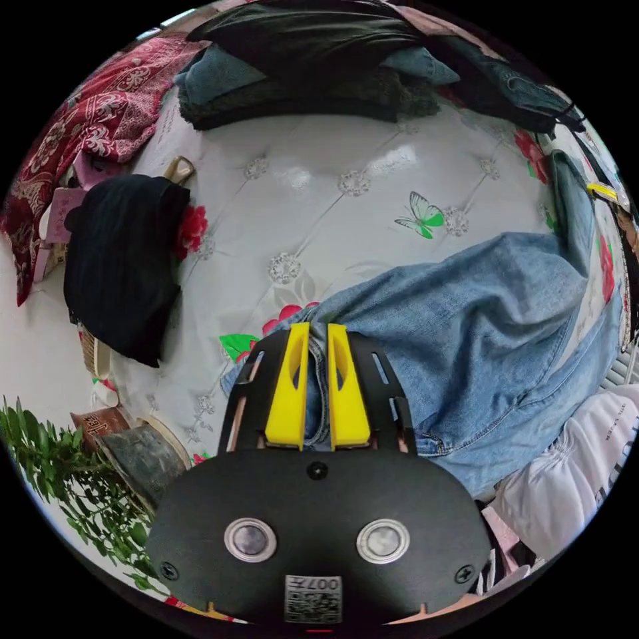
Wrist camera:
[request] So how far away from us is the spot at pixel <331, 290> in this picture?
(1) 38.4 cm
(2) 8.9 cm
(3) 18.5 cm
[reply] (3) 18.5 cm
